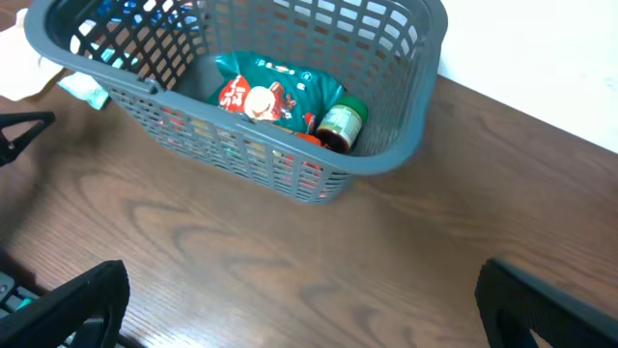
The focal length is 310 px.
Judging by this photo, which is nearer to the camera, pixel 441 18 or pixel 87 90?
pixel 441 18

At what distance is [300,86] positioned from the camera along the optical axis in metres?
0.536

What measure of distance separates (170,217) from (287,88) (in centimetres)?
30.2

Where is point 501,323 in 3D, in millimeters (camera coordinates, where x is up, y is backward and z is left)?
(-43, -89, -56)

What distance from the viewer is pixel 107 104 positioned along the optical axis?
628 millimetres

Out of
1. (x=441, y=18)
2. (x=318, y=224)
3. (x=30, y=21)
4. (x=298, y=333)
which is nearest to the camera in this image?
(x=30, y=21)

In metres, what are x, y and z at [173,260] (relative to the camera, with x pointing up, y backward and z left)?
(-0.145, -0.515, 0.219)

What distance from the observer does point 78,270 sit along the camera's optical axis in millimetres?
498

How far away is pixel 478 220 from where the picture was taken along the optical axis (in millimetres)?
585

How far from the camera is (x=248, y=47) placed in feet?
1.975

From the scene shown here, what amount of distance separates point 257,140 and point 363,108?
30.1 centimetres

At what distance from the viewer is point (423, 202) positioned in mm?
592

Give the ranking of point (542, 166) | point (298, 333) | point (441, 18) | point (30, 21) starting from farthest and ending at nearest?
point (542, 166) > point (298, 333) > point (441, 18) > point (30, 21)

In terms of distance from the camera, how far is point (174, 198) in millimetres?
558

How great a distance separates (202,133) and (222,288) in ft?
0.848

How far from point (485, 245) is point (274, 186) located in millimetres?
397

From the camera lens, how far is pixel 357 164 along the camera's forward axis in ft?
0.976

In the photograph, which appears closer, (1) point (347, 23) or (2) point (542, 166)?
(1) point (347, 23)

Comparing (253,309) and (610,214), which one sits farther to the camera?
(610,214)

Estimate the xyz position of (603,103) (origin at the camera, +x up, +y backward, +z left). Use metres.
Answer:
(0.136, -0.614, -0.589)

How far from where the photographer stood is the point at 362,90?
575 millimetres

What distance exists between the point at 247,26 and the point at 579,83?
2.117 ft

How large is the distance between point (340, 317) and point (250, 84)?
1.365 feet
